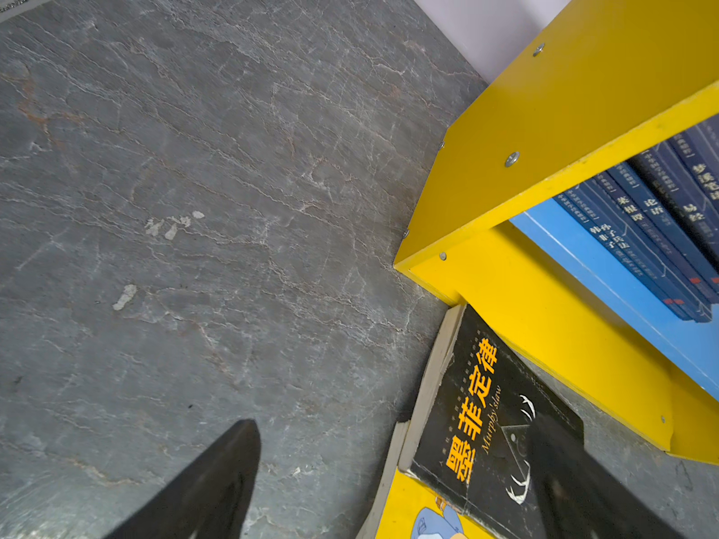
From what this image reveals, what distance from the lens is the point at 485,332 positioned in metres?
0.295

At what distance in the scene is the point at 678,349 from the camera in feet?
0.699

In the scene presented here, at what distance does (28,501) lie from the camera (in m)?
0.179

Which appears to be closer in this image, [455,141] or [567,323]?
[455,141]

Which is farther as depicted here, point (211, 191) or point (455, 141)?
point (455, 141)

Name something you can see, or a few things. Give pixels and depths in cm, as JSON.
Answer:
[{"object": "black book", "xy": [477, 420], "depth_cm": 26.0}]

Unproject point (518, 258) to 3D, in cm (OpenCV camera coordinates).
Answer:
(19.8, -1.2, 35.8)

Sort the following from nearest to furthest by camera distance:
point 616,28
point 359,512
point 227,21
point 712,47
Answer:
1. point 712,47
2. point 616,28
3. point 359,512
4. point 227,21

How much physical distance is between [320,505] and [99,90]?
0.325 meters

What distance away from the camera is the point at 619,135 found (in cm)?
12.4

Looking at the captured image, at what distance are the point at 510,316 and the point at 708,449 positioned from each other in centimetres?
35.1

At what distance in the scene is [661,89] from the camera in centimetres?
11.7

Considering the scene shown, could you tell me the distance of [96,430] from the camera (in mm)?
195

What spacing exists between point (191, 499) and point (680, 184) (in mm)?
246

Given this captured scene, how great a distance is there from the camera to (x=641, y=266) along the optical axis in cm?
19.6

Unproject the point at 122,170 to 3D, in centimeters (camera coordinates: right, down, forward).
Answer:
(-16.6, -6.5, 23.1)

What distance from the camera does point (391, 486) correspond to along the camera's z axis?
8.64 inches

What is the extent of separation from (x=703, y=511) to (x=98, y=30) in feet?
2.934
